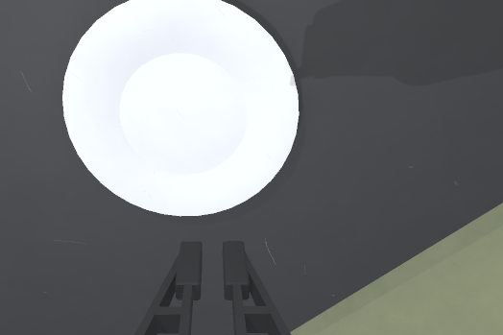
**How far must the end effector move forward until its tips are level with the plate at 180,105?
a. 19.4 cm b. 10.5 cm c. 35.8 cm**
a. 19.4 cm

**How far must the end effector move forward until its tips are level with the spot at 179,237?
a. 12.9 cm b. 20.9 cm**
b. 20.9 cm

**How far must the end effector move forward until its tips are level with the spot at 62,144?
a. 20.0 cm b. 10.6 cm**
a. 20.0 cm

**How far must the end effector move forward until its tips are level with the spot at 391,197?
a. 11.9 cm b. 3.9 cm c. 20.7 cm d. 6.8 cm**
c. 20.7 cm

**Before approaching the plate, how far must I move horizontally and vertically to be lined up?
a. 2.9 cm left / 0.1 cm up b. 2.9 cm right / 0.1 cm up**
a. 2.9 cm left / 0.1 cm up

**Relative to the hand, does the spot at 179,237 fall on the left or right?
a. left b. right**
a. left

